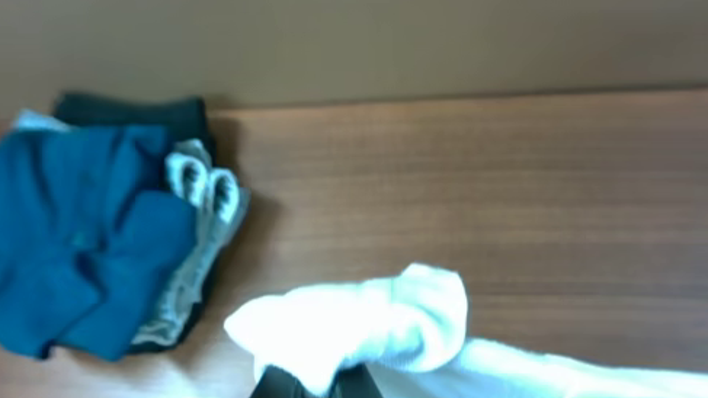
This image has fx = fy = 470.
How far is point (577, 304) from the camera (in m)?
0.43
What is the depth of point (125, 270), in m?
0.40
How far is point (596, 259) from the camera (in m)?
0.45
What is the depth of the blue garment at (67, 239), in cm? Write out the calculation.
Actual size ≈ 22.3 cm
Opposite edges: (5, 346), (133, 127)
Apparent size = √((133 - 5)² + (346 - 127)²) = 254 px
Distance from the camera = focal length · actual size / apparent size = 470 · 22.3 / 254 = 41.3 cm
